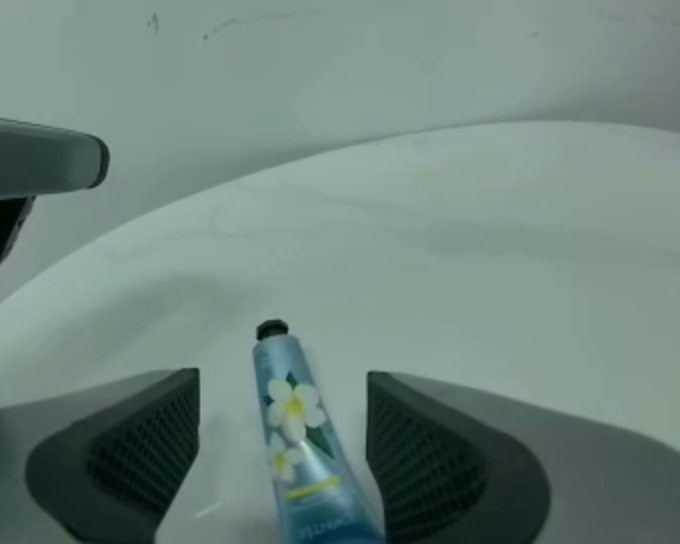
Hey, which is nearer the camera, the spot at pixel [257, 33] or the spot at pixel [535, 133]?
spot at pixel [257, 33]

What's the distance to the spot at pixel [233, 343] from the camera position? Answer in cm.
18.2

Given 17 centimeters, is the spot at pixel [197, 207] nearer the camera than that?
No.

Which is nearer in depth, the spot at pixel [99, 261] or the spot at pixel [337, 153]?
spot at pixel [99, 261]

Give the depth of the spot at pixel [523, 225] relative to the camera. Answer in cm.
23.9

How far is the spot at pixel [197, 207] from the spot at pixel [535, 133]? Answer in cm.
46.8

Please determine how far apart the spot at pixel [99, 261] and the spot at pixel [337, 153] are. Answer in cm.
32.1

